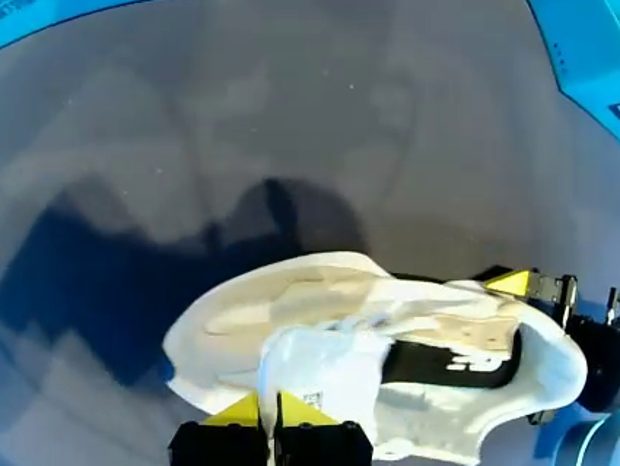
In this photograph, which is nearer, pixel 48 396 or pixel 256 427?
pixel 256 427

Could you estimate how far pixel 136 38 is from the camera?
7.43 inches

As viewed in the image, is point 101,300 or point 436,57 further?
point 436,57

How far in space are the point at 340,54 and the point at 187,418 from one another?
316 mm

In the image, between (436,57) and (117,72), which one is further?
(436,57)

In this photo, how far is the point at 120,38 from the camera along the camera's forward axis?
0.610 ft

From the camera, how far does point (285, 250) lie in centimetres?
21.2

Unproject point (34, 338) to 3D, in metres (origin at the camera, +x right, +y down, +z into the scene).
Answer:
(-0.237, 0.083, 0.175)

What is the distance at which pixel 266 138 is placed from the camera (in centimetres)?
20.9

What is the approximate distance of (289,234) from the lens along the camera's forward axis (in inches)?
8.38

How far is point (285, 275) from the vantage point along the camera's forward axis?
0.185 m

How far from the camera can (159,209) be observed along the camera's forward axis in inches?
7.74

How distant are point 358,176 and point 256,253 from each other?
0.092 meters

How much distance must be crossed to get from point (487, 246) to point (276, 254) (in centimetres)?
18.5

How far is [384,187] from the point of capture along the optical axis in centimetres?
22.4

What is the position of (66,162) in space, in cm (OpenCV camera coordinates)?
(-18.6, -6.3, 18.2)

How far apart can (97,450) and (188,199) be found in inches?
9.98
